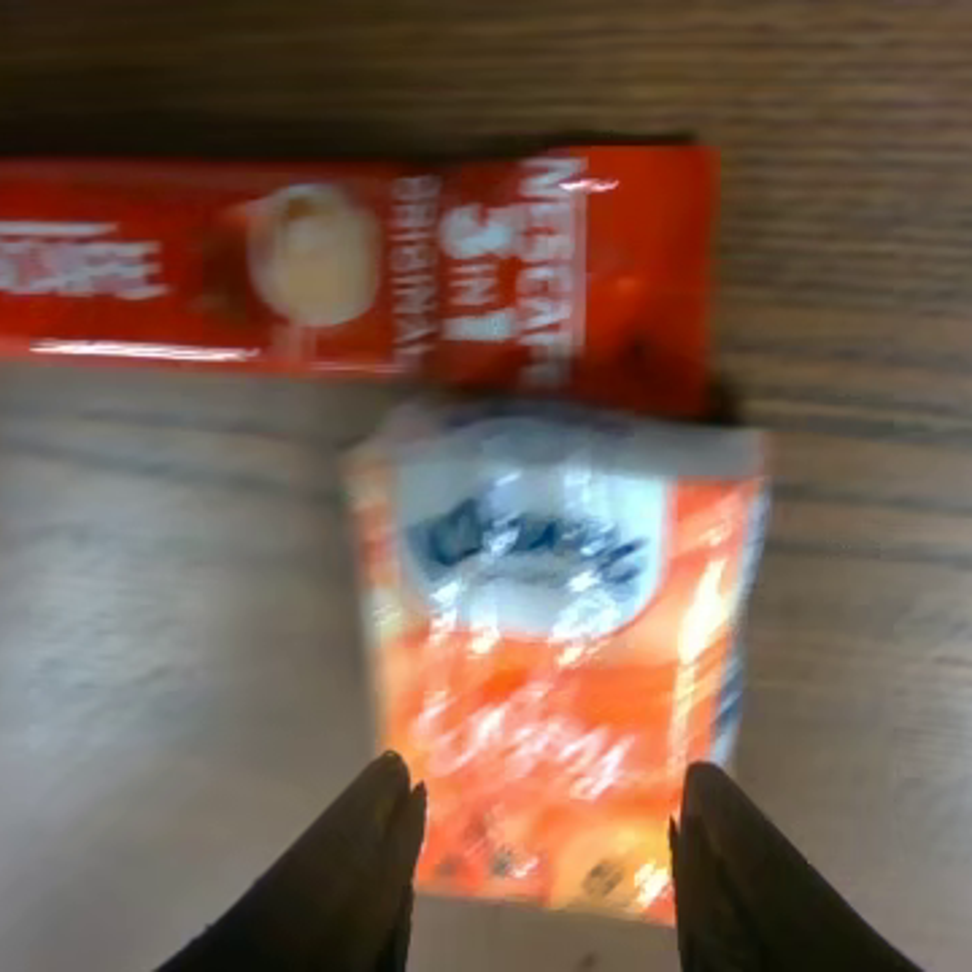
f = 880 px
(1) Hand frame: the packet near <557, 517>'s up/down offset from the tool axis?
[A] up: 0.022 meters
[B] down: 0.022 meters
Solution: [A] up: 0.022 meters
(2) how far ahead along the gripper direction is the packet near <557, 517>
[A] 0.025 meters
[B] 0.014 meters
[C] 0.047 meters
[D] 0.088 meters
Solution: [A] 0.025 meters
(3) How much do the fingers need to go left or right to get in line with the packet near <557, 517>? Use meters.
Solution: Right: 0.002 meters
